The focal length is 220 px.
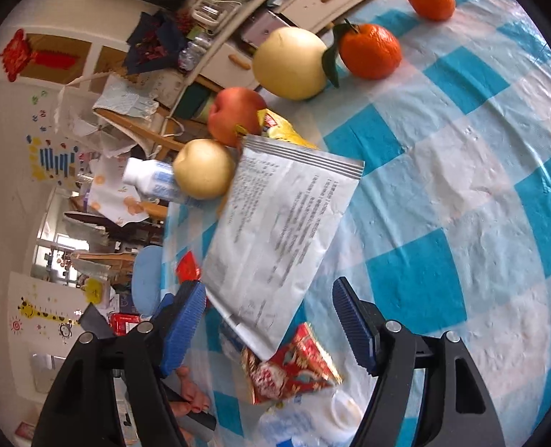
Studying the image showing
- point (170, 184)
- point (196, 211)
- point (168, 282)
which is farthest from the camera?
point (168, 282)

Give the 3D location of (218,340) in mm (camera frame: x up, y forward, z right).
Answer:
(-140, 232, -67)

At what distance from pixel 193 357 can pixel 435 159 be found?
1.187ft

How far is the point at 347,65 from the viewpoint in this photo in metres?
0.150

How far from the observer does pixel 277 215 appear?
0.138 meters

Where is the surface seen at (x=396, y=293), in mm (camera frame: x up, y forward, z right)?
(-41, 114, 73)

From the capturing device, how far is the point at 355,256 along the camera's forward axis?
0.141 meters

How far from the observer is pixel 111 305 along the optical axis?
7.990 ft

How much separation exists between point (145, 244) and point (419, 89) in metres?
1.952

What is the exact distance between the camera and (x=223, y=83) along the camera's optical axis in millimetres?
1063

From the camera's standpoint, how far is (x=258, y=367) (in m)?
0.139

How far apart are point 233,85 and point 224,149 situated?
3.619 ft

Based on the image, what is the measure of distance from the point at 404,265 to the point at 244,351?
0.134 meters

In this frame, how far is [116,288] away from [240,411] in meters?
3.509

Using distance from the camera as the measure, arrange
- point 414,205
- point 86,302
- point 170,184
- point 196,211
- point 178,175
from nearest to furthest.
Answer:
point 414,205 → point 178,175 → point 170,184 → point 196,211 → point 86,302

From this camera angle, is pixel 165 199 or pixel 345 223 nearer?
pixel 345 223

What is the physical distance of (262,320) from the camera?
0.139 meters

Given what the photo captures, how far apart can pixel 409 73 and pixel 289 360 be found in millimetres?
239

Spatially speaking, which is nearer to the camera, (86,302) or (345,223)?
(345,223)

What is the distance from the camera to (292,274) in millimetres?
131

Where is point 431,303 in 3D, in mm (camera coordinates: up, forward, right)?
(-45, 96, 88)

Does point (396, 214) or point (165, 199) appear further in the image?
point (165, 199)

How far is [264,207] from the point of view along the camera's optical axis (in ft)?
0.468
